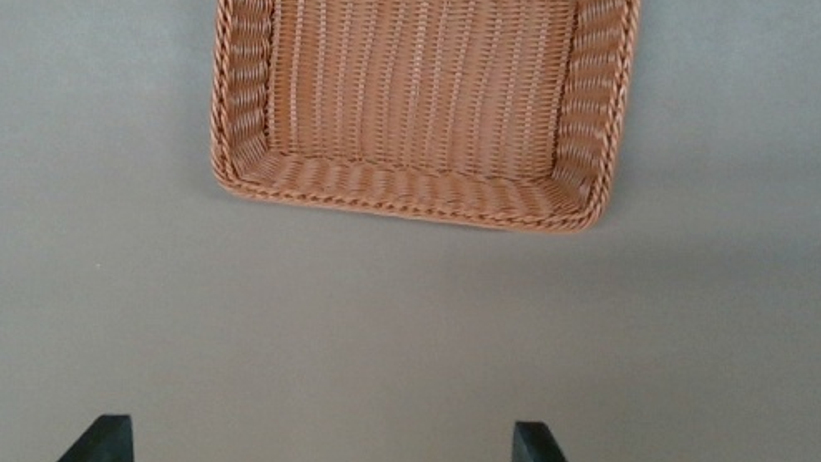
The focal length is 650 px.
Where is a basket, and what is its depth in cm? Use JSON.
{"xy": [419, 65], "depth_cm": 59.1}
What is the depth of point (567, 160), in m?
0.58
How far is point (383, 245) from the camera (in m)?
0.62
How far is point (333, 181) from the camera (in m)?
0.58
